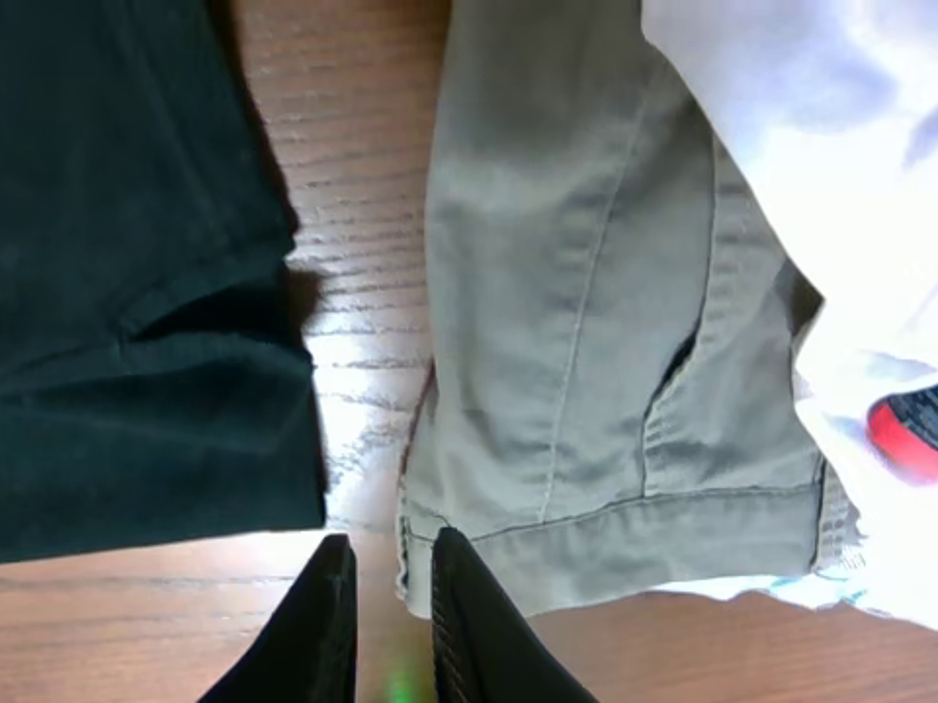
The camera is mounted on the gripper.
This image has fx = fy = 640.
How far forward until the jaws are level with the black cloth at [40, 364]?
Options: 0.094m | 0.059m | 0.037m | 0.151m
Answer:
0.094m
For alignment with the black cloth at [40, 364], what lateral step should the arm take?
Options: 0.103m to the left | 0.103m to the right
Answer:
0.103m to the left
